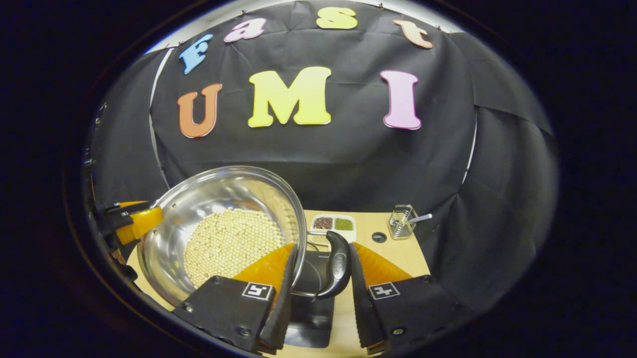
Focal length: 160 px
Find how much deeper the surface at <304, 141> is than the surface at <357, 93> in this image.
120 mm
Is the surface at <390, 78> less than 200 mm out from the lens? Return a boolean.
false
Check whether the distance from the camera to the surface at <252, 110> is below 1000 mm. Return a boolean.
true
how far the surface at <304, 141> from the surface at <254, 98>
324 mm
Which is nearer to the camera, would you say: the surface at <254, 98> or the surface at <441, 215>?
the surface at <254, 98>
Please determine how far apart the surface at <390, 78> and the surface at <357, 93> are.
173 mm
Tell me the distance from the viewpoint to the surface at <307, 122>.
621 mm
